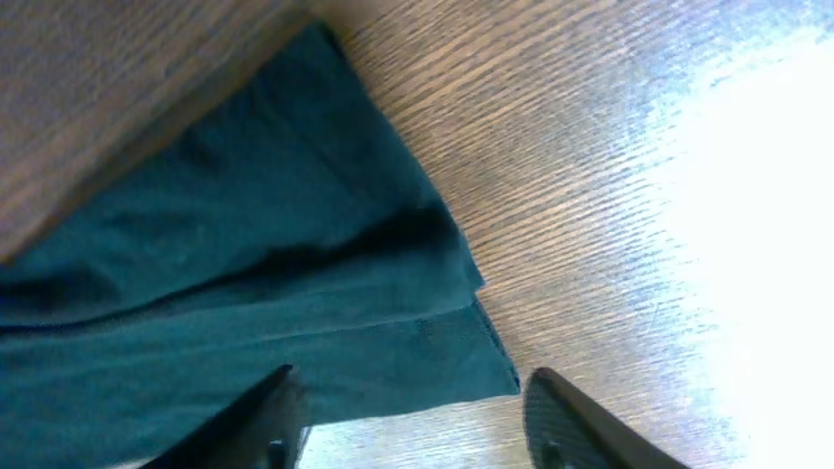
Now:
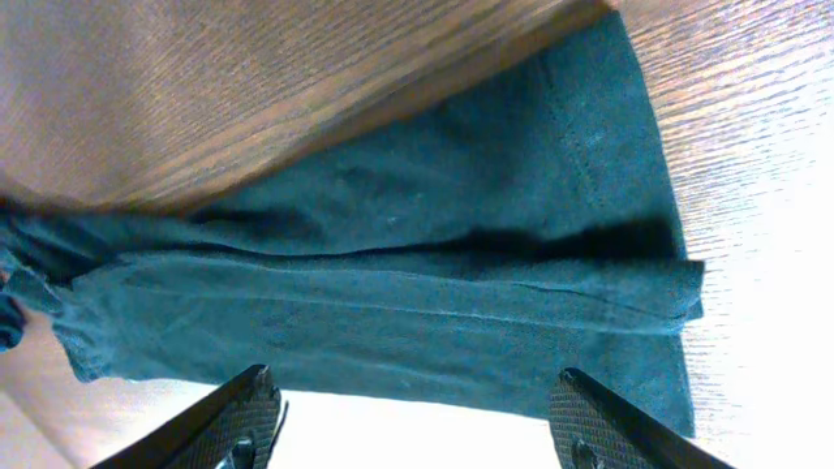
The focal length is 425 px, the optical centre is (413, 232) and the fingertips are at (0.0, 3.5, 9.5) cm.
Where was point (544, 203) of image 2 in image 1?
[315, 213]
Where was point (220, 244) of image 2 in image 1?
[7, 325]
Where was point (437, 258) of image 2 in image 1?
[238, 286]
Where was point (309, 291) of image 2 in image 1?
[129, 350]
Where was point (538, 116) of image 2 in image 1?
[273, 132]
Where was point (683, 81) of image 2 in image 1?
[403, 75]
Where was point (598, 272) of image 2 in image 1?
[381, 266]
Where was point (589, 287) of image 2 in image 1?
[379, 281]
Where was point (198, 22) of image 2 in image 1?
out of view
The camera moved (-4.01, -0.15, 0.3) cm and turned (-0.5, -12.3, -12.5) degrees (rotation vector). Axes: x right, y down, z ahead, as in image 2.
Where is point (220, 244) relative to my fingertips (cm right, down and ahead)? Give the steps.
Match in image 1: (7, 325)
Lens distortion: small
Corrected for the turn = (7, 325) rotated by (0.5, 12.3, 12.5) degrees = (146, 240)
Disparity in x = 146 - 220 = -74 px
Pixels from centre = 146 - 413 = -267 px
Depth = (focal length * move right - pixels from centre * move ahead) / disparity = (425 * (-4.01) - (-267) * 0.3) / (-74) = (-1704.25 - (-80.1)) / (-74) = -1624.15 / (-74) = 21.9 cm
Right of the camera = (x - centre x) * depth / focal length = (220 - 413) * 21.9 / 425 = -9.9 cm
Down from the camera = (y - centre y) * depth / focal length = (244 - 232) * 21.9 / 425 = 0.6 cm
Offset = (right, down, depth) - fingertips = (-9.9, 0.6, 21.9) - (0.0, 3.5, 9.5) = (-9.9, -2.9, 12.4) cm
Between the fingers? no
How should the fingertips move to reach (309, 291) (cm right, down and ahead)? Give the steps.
Match in image 1: (129, 350)
Lens distortion: small
Corrected for the turn = (129, 350) rotated by (0.5, 12.3, 12.5) degrees = (230, 285)
Disparity in x = 230 - 309 = -79 px
Pixels from centre = 230 - 413 = -183 px
Depth = (focal length * move right - pixels from centre * move ahead) / disparity = (425 * (-4.01) - (-183) * 0.3) / (-79) = (-1704.25 - (-54.9)) / (-79) = -1649.35 / (-79) = 20.9 cm
Right of the camera = (x - centre x) * depth / focal length = (309 - 413) * 20.9 / 425 = -5.1 cm
Down from the camera = (y - centre y) * depth / focal length = (291 - 232) * 20.9 / 425 = 2.9 cm
Offset = (right, down, depth) - fingertips = (-5.1, 2.9, 20.9) - (0.0, 3.5, 9.5) = (-5.1, -0.6, 11.4) cm
Between the fingers? no
